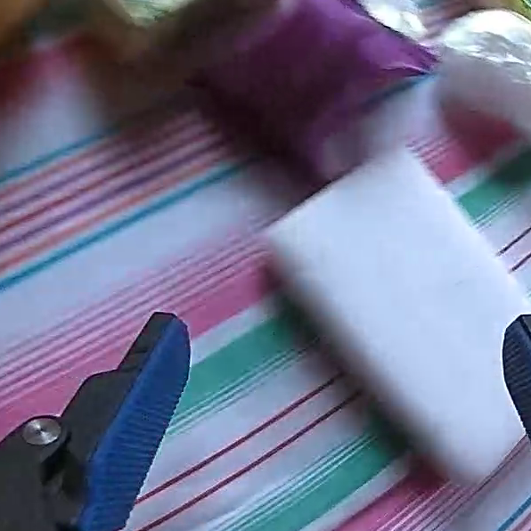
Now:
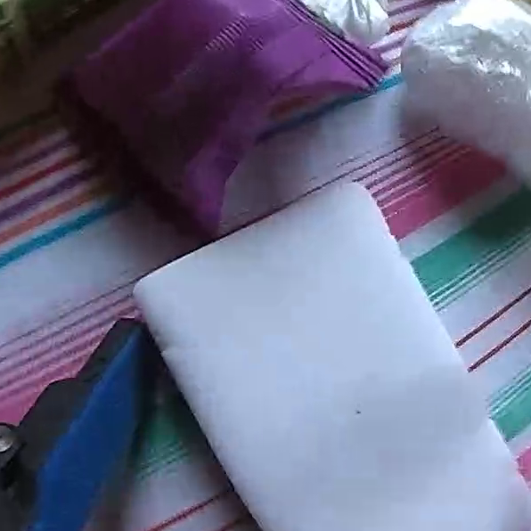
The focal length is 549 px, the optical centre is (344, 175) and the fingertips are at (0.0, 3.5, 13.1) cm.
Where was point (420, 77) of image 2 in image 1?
[452, 69]
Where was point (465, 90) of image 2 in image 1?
[484, 75]
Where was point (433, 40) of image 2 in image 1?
[458, 43]
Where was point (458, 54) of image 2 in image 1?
[477, 51]
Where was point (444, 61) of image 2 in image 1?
[467, 56]
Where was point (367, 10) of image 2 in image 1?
[409, 23]
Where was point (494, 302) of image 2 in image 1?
[517, 227]
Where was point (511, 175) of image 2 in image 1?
[521, 134]
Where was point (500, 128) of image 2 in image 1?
[511, 101]
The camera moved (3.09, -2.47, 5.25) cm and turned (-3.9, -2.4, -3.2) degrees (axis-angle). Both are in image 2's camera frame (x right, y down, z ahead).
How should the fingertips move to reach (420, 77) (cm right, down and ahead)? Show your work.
Same point in image 1: (452, 69)
Lens distortion: small
Corrected for the turn = (452, 69) rotated by (3.9, 2.4, 3.2) degrees = (485, 36)
Parallax in x = 485 - 420 = 65 px
Pixels from centre = 485 - 344 = 141 px
Depth = (focal length * move right - pixels from centre * move ahead) / parallax = (549 * 3.09 - 141 * 5.25) / 65 = (1696.41 - 740.25) / 65 = 956.16 / 65 = 14.7 cm
Right of the camera = (x - centre x) * depth / focal length = (420 - 344) * 14.7 / 549 = 2.0 cm
Down from the camera = (y - centre y) * depth / focal length = (77 - 175) * 14.7 / 549 = -2.6 cm
Offset = (right, down, depth) - fingertips = (2.0, -2.6, 14.7) - (0.0, 3.5, 13.1) = (2.0, -6.1, 1.6) cm
Between the fingers? no
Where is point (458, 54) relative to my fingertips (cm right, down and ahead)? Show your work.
Same point in image 1: (477, 51)
Lens distortion: too large to triangulate
Depth by eye: about 13.7 cm
Right of the camera = (x - centre x) * depth / focal length = (458 - 344) * 13.7 / 549 = 2.8 cm
Down from the camera = (y - centre y) * depth / focal length = (54 - 175) * 13.7 / 549 = -3.0 cm
Offset = (right, down, depth) - fingertips = (2.8, -3.0, 13.7) - (0.0, 3.5, 13.1) = (2.8, -6.5, 0.6) cm
Between the fingers? no
